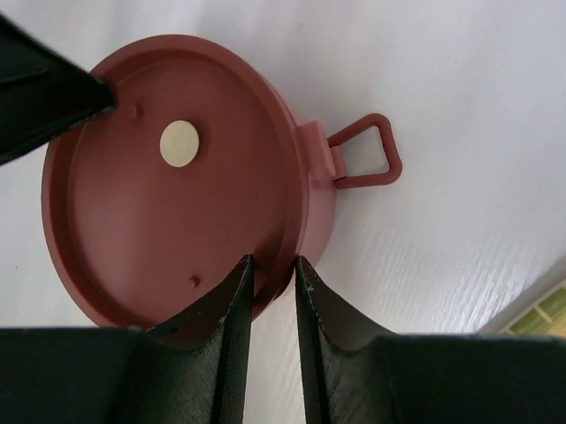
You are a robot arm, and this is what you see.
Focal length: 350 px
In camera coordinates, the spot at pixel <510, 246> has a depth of 17.3 centimeters.
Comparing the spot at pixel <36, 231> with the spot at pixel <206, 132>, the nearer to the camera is the spot at pixel <206, 132>.
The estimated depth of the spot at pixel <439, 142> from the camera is 18.3 centimeters.
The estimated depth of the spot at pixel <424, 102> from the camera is 18.5 centimeters.
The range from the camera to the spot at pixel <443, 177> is 18.3 centimeters.
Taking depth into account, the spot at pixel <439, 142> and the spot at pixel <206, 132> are 12.1 centimeters apart.
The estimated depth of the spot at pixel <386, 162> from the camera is 19.1 centimeters.
